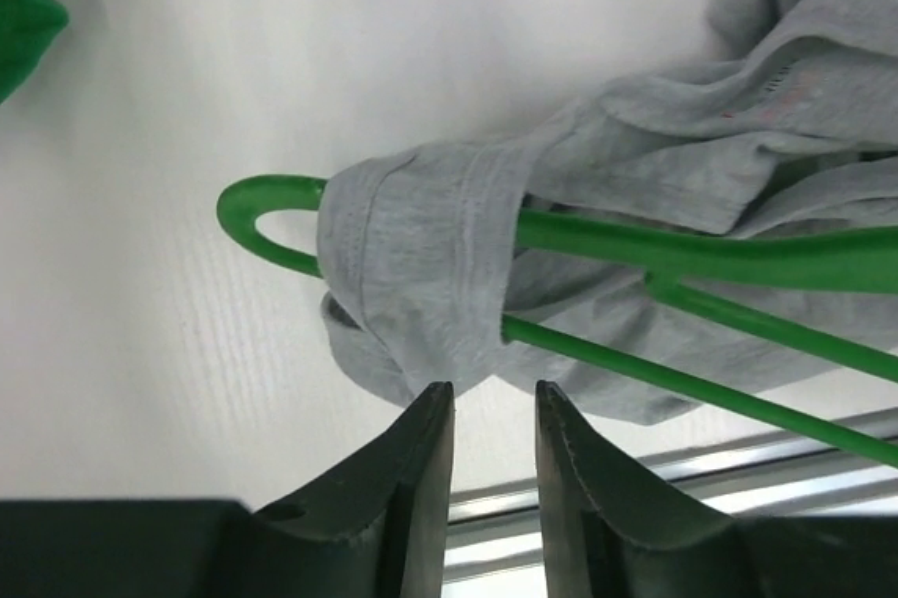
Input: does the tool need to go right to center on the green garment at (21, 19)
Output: no
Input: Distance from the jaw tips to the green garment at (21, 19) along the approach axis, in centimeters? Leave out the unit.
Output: 13.6
